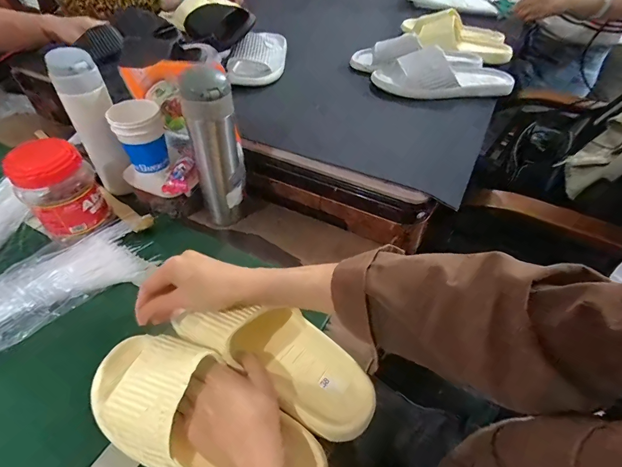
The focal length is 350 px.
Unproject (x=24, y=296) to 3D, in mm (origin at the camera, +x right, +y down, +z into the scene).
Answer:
(-354, 77, 429)

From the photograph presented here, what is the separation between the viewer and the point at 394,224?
0.518 m

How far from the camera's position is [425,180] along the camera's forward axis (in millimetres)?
737

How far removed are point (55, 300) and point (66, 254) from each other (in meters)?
0.065

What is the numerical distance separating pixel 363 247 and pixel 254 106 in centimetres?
45.3

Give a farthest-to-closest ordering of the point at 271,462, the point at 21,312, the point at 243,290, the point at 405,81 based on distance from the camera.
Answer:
the point at 405,81, the point at 21,312, the point at 243,290, the point at 271,462

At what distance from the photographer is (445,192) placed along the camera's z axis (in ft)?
2.373

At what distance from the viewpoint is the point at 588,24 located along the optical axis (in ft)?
3.178

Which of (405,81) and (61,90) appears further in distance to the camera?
(405,81)

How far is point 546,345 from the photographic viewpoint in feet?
0.832

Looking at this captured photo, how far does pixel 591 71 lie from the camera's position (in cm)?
118.8

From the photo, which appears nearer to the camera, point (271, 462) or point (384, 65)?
point (271, 462)

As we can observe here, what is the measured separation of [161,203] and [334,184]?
0.289m

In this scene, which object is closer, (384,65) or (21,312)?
(21,312)

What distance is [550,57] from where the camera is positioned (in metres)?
1.148

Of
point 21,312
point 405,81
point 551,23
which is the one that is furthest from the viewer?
point 551,23

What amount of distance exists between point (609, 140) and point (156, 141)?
0.924 meters

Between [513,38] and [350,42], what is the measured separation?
0.516 m

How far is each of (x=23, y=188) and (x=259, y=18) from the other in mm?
1125

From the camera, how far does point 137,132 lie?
50.8 centimetres

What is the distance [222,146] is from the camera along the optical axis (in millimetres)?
493

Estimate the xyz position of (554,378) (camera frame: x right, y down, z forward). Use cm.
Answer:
(17.7, 10.6, 25.3)

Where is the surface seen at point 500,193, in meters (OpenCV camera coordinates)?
(0.380, -0.081, 0.697)
